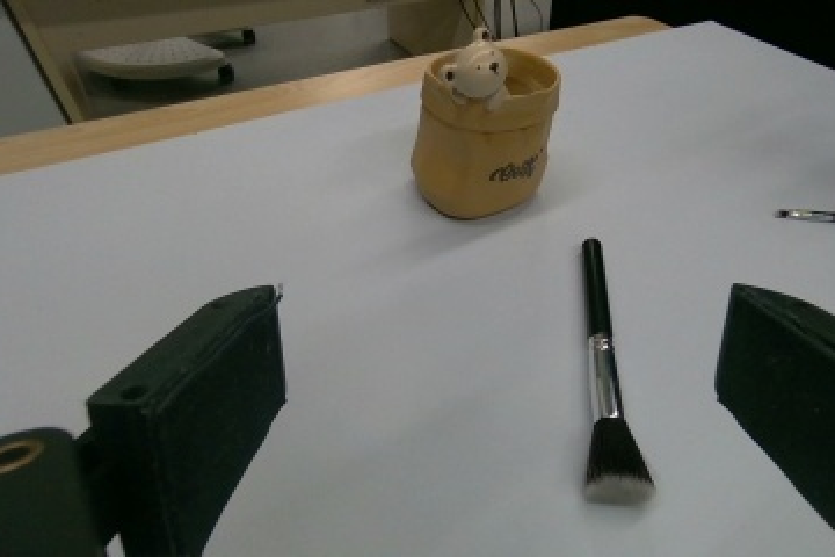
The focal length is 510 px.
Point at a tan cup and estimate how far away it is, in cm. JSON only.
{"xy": [485, 126], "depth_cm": 26.5}
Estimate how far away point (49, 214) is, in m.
0.294
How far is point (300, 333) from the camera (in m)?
0.242
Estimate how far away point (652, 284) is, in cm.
27.9
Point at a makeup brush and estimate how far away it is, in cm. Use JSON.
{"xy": [599, 372], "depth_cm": 22.5}
